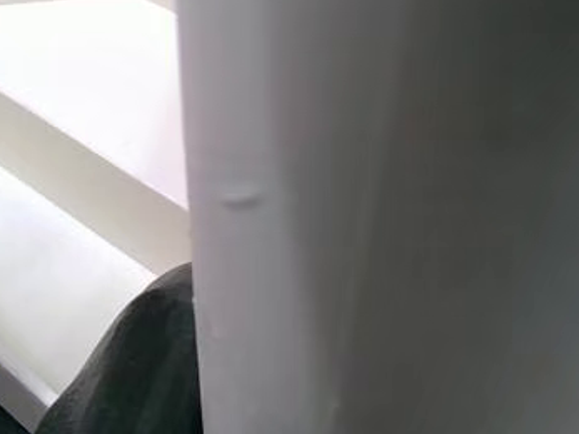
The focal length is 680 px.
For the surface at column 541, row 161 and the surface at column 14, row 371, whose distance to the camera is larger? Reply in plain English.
It would be the surface at column 14, row 371.
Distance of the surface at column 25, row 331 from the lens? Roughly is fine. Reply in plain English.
Roughly 5 in.
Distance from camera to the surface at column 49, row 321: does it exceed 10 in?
No
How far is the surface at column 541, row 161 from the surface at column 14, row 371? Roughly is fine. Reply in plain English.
Straight line: 4 in.
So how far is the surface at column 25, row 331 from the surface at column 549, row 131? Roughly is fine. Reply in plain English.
Approximately 4 in.
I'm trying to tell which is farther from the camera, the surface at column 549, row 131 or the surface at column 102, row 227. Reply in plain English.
The surface at column 102, row 227 is farther.
